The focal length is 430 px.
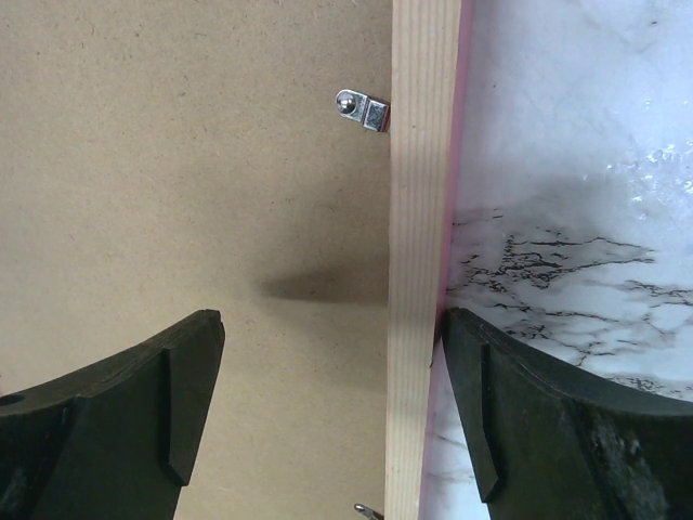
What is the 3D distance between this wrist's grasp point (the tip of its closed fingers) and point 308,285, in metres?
0.022

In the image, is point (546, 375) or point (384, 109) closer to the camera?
point (546, 375)

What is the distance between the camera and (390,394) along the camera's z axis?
15.6 centimetres

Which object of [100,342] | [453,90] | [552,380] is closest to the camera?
[552,380]

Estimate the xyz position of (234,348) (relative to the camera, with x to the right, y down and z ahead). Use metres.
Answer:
(-0.053, 0.039, 0.194)

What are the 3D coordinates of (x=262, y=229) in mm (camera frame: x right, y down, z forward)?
(-33, -12, 160)

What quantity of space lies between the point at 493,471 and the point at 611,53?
104 millimetres

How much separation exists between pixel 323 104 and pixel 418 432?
12.3 centimetres

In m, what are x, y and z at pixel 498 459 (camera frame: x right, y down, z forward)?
(0.034, 0.045, 0.097)

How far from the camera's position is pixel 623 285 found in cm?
12.5

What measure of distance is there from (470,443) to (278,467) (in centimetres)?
14.1

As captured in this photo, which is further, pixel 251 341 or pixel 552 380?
pixel 251 341

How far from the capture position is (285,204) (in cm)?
15.2

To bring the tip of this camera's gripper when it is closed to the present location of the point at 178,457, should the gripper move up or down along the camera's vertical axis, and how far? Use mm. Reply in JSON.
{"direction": "down", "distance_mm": 31}

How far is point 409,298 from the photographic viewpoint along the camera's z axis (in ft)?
0.446

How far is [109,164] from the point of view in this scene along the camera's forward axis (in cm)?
16.8

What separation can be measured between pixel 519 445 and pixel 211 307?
0.458ft

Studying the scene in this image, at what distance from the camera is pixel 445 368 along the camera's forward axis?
0.165 m

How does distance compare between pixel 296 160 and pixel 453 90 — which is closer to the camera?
pixel 453 90

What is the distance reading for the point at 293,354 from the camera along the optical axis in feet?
0.605

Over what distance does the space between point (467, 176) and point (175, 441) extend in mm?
108

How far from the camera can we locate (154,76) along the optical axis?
14.5 cm

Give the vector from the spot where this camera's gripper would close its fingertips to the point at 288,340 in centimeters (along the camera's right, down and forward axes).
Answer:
(-2.0, 1.4, 3.2)

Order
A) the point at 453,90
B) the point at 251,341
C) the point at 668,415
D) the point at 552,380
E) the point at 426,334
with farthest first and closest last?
1. the point at 251,341
2. the point at 426,334
3. the point at 453,90
4. the point at 552,380
5. the point at 668,415

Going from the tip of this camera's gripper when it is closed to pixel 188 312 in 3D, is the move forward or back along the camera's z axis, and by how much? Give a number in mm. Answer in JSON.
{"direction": "forward", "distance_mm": 43}

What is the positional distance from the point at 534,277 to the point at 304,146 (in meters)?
0.085

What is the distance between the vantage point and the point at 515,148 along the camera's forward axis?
4.64 inches
